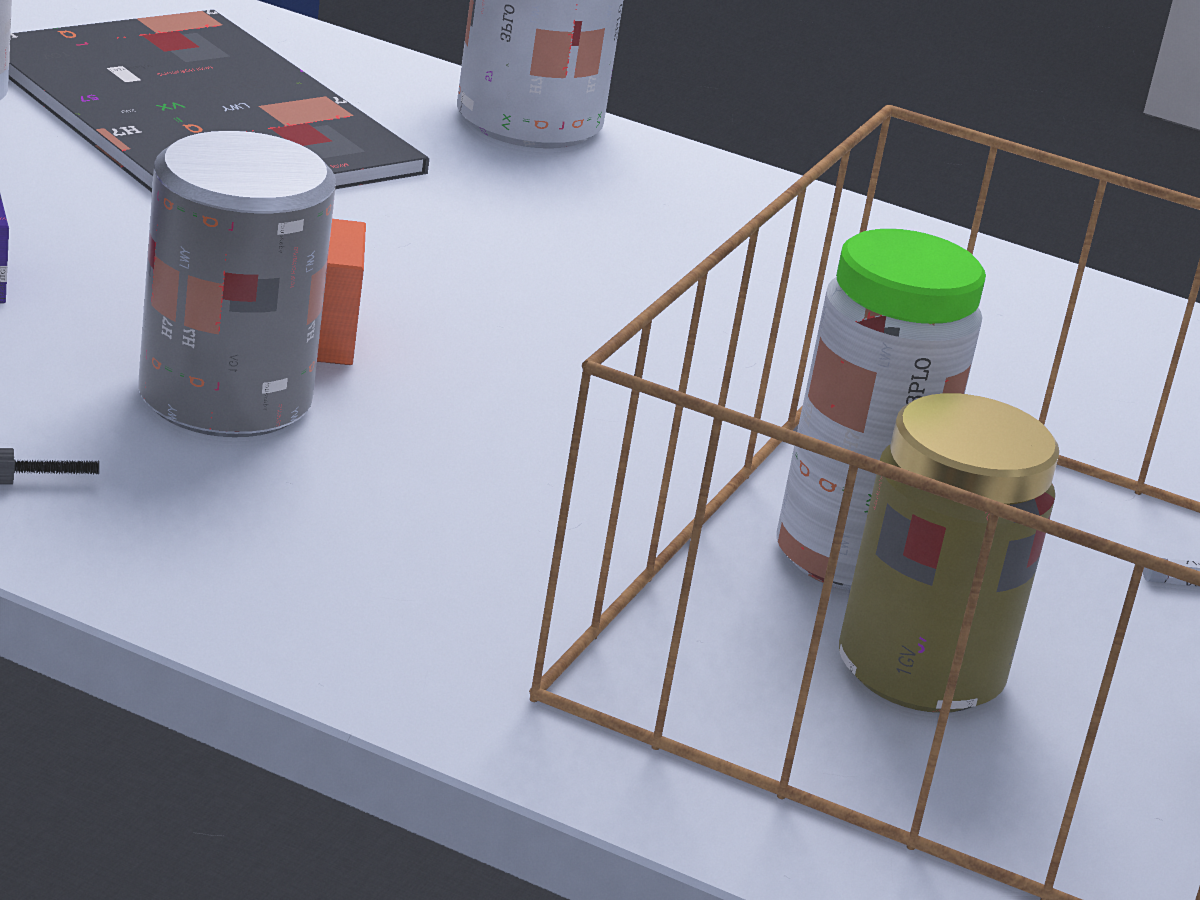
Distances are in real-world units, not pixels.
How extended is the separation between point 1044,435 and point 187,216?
0.350m

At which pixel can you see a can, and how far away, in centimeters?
[235, 282], 109.5 centimeters

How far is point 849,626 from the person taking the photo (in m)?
1.035

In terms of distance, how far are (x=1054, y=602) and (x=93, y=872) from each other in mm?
1307

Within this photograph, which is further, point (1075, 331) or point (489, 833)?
point (1075, 331)

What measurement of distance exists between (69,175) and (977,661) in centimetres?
55.8

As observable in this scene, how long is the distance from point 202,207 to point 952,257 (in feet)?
0.976

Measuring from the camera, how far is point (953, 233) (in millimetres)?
1434

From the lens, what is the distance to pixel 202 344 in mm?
1109

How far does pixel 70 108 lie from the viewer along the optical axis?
1.384m

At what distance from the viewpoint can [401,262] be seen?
1305 mm

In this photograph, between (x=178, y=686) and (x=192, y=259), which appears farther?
(x=192, y=259)

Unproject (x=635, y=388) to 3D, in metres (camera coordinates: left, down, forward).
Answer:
(-0.012, -0.021, 0.924)

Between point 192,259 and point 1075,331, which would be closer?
point 192,259

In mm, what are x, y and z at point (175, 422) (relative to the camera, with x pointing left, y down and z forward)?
(177, -11, 1131)

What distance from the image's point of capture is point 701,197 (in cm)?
142.7

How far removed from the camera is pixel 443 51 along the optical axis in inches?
156.62

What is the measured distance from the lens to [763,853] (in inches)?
36.90
